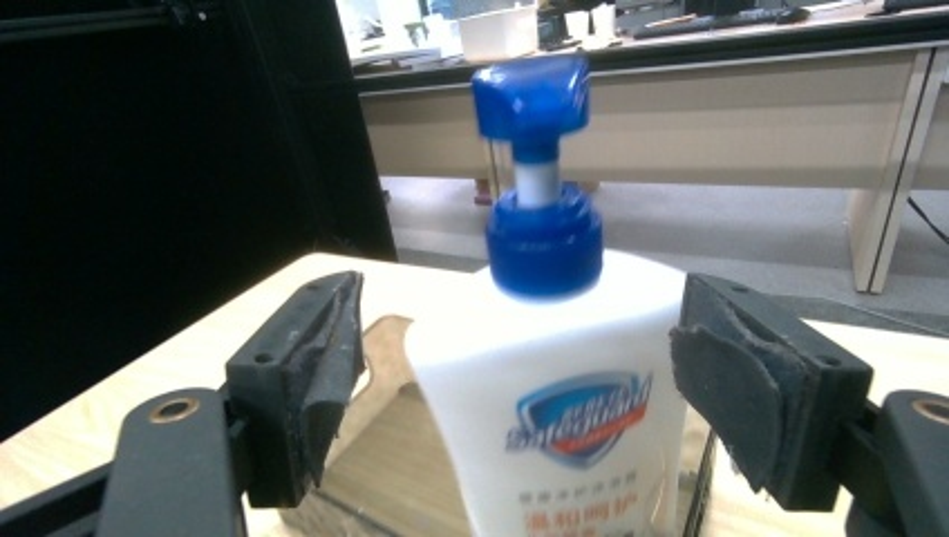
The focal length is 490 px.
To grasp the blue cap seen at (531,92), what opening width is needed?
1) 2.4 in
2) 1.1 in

2

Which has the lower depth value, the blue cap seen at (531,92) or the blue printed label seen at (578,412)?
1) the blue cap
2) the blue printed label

1

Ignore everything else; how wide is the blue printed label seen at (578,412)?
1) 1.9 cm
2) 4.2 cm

2

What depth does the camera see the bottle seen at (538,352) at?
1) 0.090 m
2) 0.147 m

2

